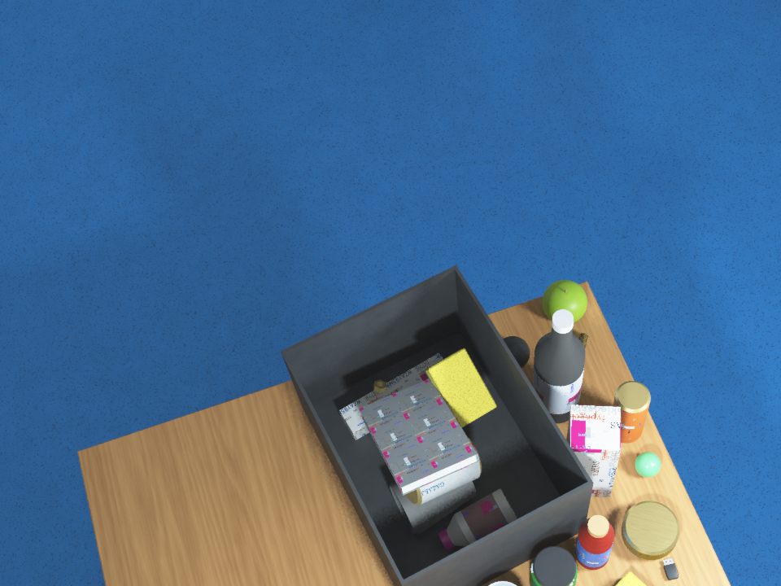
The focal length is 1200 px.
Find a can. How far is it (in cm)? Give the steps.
Pixel: (650, 530)
Edges: (641, 558), (659, 503)
Size in pixels = sqrt((659 - 641)**2 + (558 - 503)**2) = 58 px
Real size ~ 8.8 cm
Distance from the camera = focal length * real size / size in pixels = 1200 * 8.8 / 58 = 182.1 cm
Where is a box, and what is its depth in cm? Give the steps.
Pixel: (596, 443)
Edges: (573, 450), (620, 452)
Size in pixels = sqrt((620 - 573)**2 + (452 - 450)**2) = 47 px
Real size ~ 6.6 cm
Distance from the camera = focal length * real size / size in pixels = 1200 * 6.6 / 47 = 168.5 cm
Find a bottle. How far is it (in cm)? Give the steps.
Pixel: (559, 367)
Edges: (533, 364), (583, 368)
Size in pixels = sqrt((583 - 533)**2 + (368 - 364)**2) = 50 px
Real size ~ 7.3 cm
Distance from the camera = focal length * real size / size in pixels = 1200 * 7.3 / 50 = 175.2 cm
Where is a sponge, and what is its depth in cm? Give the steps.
Pixel: (461, 387)
Edges: (444, 359), (478, 417)
Size in pixels = sqrt((478 - 444)**2 + (417 - 359)**2) = 67 px
Real size ~ 10.3 cm
Distance from the camera = focal length * real size / size in pixels = 1200 * 10.3 / 67 = 184.5 cm
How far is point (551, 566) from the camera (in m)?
1.722
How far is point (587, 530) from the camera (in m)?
1.732
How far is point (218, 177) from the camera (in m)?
3.305
